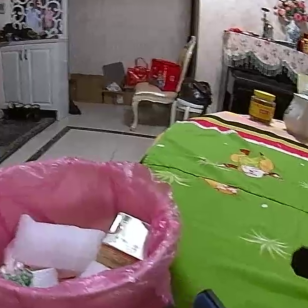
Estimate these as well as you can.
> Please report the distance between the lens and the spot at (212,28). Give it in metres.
2.70
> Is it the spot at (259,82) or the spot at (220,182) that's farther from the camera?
spot at (259,82)
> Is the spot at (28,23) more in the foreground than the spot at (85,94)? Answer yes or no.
yes
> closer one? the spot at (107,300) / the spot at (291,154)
spot at (107,300)
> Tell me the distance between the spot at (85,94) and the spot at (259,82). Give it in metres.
2.69
